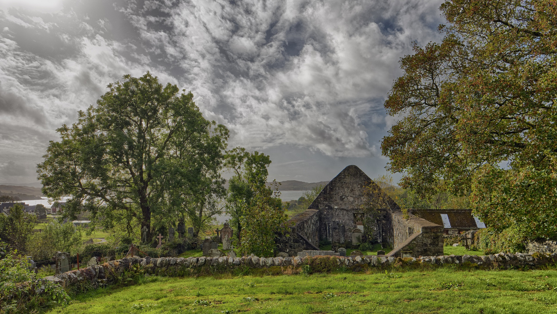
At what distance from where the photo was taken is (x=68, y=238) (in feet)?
86.9

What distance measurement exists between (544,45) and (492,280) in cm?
727

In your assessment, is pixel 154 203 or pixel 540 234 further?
pixel 154 203

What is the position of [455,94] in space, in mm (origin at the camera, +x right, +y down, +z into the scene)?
(6830, -2405, 10216)

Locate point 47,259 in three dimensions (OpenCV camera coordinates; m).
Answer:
(-17.85, 7.93, 20.65)

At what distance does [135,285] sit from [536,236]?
13730mm

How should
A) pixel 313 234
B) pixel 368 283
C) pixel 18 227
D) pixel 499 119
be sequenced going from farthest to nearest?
1. pixel 18 227
2. pixel 313 234
3. pixel 499 119
4. pixel 368 283

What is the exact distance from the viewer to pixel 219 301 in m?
6.31

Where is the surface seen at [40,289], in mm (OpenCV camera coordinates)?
(-5837, 3243, 6549)

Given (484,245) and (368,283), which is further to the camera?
(484,245)

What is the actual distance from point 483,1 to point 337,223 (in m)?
15.5

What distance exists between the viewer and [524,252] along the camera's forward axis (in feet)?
32.5

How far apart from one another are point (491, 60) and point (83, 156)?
76.4 feet

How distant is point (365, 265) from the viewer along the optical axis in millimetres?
8605

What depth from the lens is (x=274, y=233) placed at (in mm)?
11728

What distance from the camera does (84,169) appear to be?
61.5ft

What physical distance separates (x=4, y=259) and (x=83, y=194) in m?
16.6

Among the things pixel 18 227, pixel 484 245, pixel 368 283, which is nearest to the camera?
pixel 368 283

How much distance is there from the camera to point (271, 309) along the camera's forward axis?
217 inches

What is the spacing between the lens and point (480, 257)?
8277 millimetres

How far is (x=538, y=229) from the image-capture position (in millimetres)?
8491

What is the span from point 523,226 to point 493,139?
300cm

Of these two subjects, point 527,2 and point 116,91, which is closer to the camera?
point 527,2
